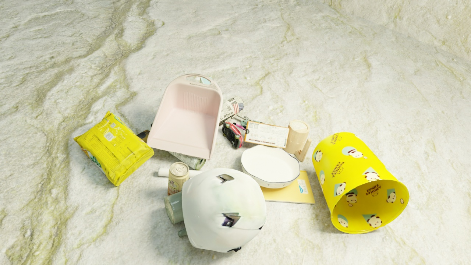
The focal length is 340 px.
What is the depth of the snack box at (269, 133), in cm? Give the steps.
Opposite edges: (246, 131), (287, 138)
Physical size ≈ 15.2 cm
Apparent size = √((287 - 246)² + (138 - 131)²) = 42 px
Depth = focal length × physical size / apparent size = 340 × 15.2 / 42 = 123.0 cm
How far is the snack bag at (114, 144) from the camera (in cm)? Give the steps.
Opposite edges: (95, 124), (135, 170)
Physical size ≈ 19.1 cm
Apparent size = √((135 - 95)² + (170 - 124)²) = 61 px
Depth = focal length × physical size / apparent size = 340 × 19.1 / 61 = 106.5 cm
